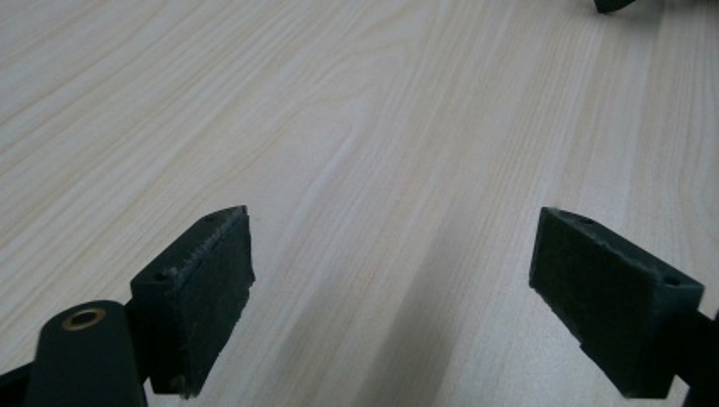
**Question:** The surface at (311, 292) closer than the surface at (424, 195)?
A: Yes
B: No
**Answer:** A

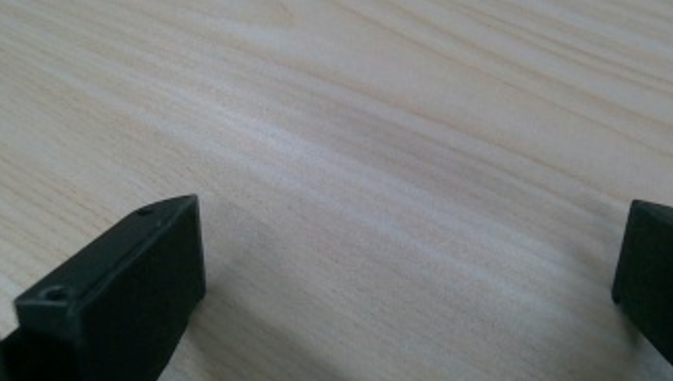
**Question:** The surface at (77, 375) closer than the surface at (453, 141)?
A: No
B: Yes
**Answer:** B

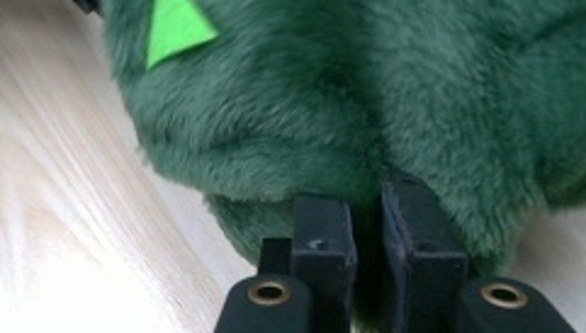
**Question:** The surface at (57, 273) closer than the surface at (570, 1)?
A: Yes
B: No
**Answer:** B

